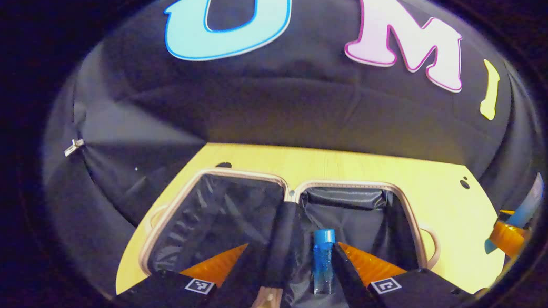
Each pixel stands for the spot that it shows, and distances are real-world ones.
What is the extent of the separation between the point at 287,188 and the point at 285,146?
0.238 m

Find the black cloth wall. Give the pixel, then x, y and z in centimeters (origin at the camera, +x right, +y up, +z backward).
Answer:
[283,109], at (2.2, 12.8, -41.1)

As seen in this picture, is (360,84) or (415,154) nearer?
(360,84)

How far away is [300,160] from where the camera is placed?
0.505 m

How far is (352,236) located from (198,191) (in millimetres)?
343

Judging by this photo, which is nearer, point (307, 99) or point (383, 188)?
point (383, 188)

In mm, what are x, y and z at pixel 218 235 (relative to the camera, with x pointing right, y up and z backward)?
(-106, -164, -264)

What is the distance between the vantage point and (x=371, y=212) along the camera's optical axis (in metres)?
0.306

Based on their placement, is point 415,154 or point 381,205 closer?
point 381,205

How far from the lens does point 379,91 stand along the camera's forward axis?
310 mm

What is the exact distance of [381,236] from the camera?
0.826 ft

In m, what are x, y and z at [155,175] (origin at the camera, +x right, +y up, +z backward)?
(-0.520, -0.085, -0.593)

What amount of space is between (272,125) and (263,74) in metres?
0.168

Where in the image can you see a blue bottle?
[323, 262]

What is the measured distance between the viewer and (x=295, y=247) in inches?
8.99

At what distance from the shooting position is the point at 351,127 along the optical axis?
40.9 centimetres

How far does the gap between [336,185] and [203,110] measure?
42.5 centimetres

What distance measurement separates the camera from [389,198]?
296 mm

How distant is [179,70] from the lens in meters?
0.344

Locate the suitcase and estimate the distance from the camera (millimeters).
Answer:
[409,225], 209 millimeters
